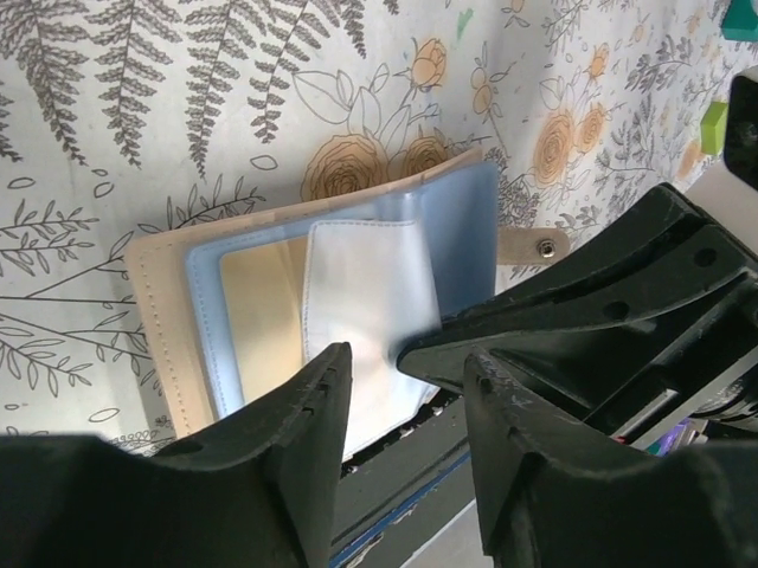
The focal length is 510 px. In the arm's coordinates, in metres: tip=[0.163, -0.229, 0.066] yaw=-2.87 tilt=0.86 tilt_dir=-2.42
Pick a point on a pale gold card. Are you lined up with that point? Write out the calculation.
Pale gold card: at (261, 269)
Where the gripper would land if lowered straight down: (334, 311)
Gap right in the image ≈ -0.019 m
Gap up in the image ≈ 0.019 m
Image right, in the arm's axes = (cos(yaw), sin(yaw)) = (cos(-2.87), sin(-2.87)) = (-0.963, -0.268)
Image up, in the arm's axes = (-sin(yaw), cos(yaw)) = (0.268, -0.963)
Move = gap right * image right + gap up * image up = -0.019 * (-0.963, -0.268) + 0.019 * (0.268, -0.963) = (0.023, -0.013) m
Goal = tip + move = (0.163, -0.229) + (0.023, -0.013) = (0.186, -0.242) m
Length of the move = sqrt(0.023^2 + (-0.013)^2) = 0.026 m
Lined up (within 0.02 m)? 0.026 >= 0.02, so no
